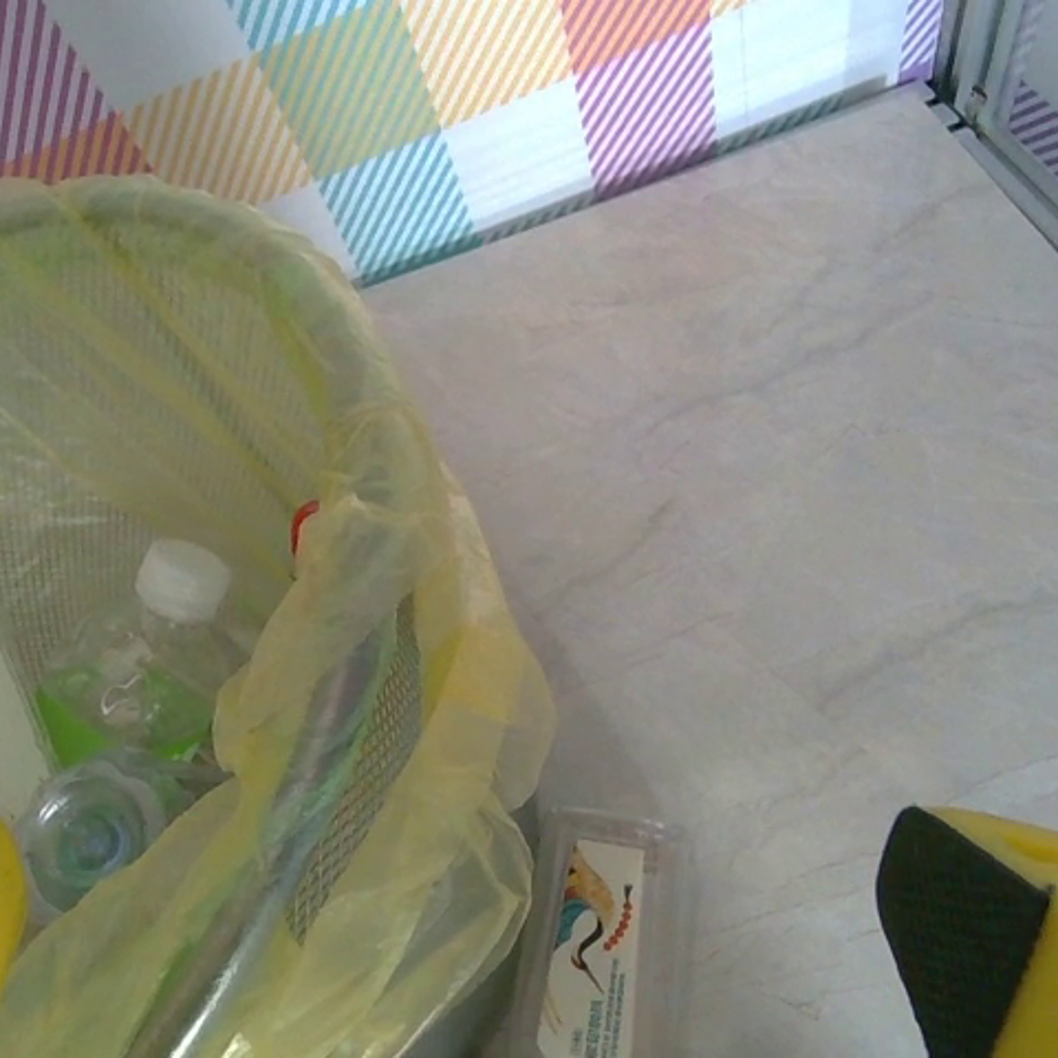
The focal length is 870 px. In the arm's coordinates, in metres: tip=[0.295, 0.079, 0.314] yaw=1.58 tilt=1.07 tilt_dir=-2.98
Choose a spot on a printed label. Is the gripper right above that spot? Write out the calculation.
Printed label: pixel (587, 1015)
Going straight down, the gripper lands at: (654, 1027)
Offset right in the image ≈ -0.022 m
Offset up in the image ≈ 0.004 m
Image right, in the arm's axes = (cos(yaw), sin(yaw)) = (cos(1.58), sin(1.58)) = (-0.009, 1.000)
Image up, in the arm's axes = (-sin(yaw), cos(yaw)) = (-1.000, -0.009)
Move = offset right × image right + offset up × image up = -0.022 × (-0.009, 1.000) + 0.004 × (-1.000, -0.009) = (-0.004, -0.022) m
Goal = tip + move = (0.295, 0.079) + (-0.004, -0.022) = (0.291, 0.057) m
Length of the move = √((-0.004)² + (-0.022)²) = 0.022 m
Lined up (within 0.02 m)? 0.022 ≥ 0.02, so no
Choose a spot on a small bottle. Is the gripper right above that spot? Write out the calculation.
Small bottle: pixel (146, 666)
Going straight down, the gripper lands at: (654, 1027)
Offset right in the image ≈ -0.170 m
Offset up in the image ≈ 0.122 m
Image right, in the arm's axes = (cos(yaw), sin(yaw)) = (cos(1.58), sin(1.58)) = (-0.009, 1.000)
Image up, in the arm's axes = (-sin(yaw), cos(yaw)) = (-1.000, -0.009)
Move = offset right × image right + offset up × image up = -0.170 × (-0.009, 1.000) + 0.122 × (-1.000, -0.009) = (-0.120, -0.171) m
Goal = tip + move = (0.295, 0.079) + (-0.120, -0.171) = (0.175, -0.092) m
Length of the move = √((-0.120)² + (-0.171)²) = 0.209 m
Lined up (within 0.02 m)? 0.209 ≥ 0.02, so no
